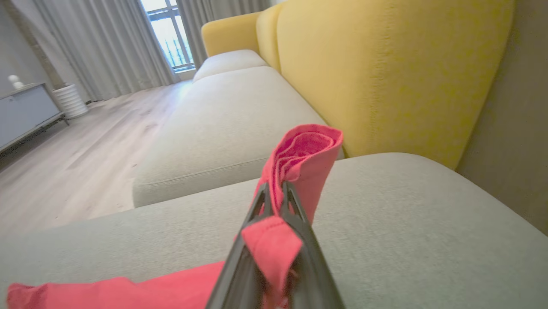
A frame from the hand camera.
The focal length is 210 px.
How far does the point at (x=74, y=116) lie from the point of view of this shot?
About 2552 mm
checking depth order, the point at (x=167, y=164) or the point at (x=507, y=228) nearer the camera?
The point at (x=507, y=228)
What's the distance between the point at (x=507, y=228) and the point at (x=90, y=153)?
About 2167 mm
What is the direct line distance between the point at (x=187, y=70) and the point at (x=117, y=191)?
About 2799 mm
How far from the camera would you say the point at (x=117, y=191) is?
About 1104 mm
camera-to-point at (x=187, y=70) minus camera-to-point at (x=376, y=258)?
About 3048 mm
